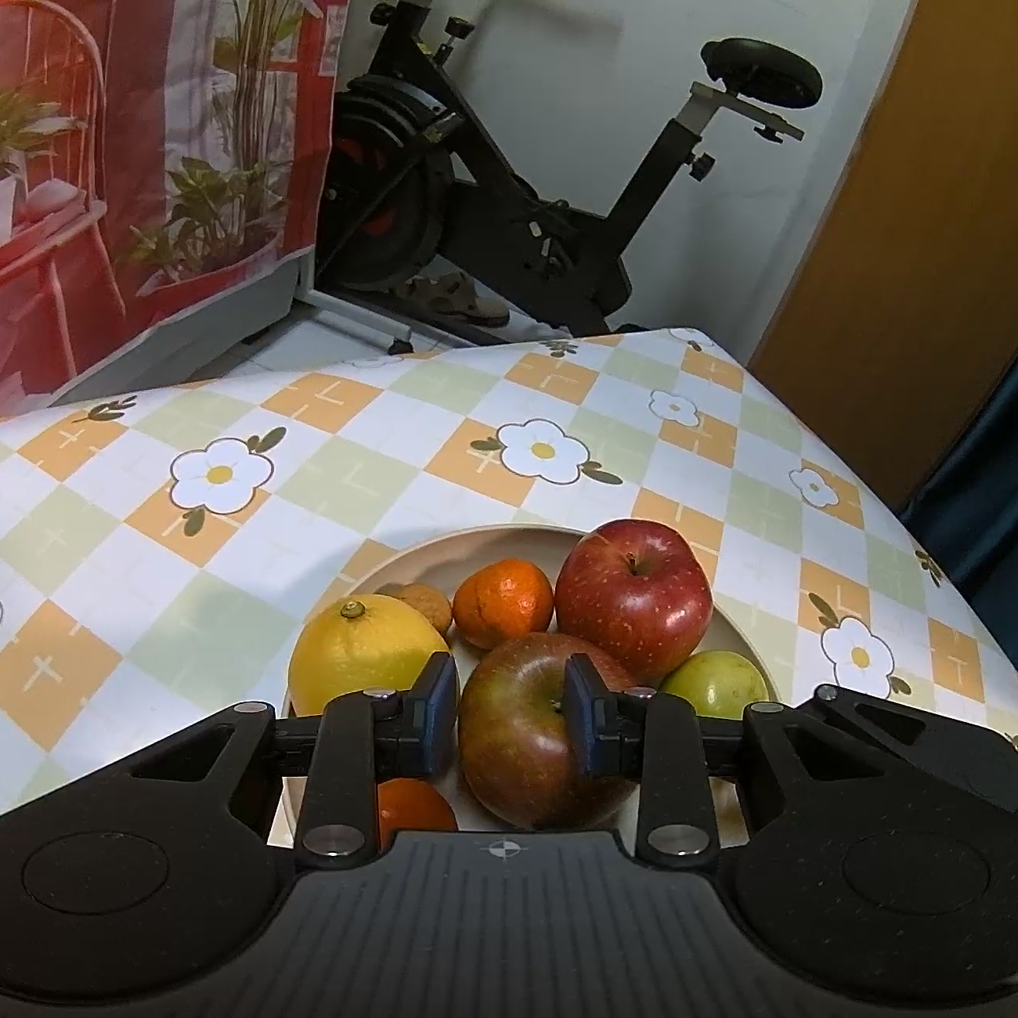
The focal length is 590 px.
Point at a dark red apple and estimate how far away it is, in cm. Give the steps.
Location: (633, 592)
Edges: (571, 552), (704, 634)
Size in pixels = sqrt((704 - 571)^2 + (634 - 552)^2) = 156 px
Real size: about 5.8 cm
Depth = focal length * real size / size in pixels = 590 * 5.8 / 156 = 21.9 cm
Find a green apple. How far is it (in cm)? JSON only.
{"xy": [720, 684], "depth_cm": 19.8}
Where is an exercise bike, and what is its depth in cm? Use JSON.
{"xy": [398, 207], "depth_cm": 104.8}
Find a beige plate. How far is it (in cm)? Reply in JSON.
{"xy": [441, 563], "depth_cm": 23.7}
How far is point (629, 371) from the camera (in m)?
0.420
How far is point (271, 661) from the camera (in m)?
0.217
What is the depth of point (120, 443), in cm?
27.2
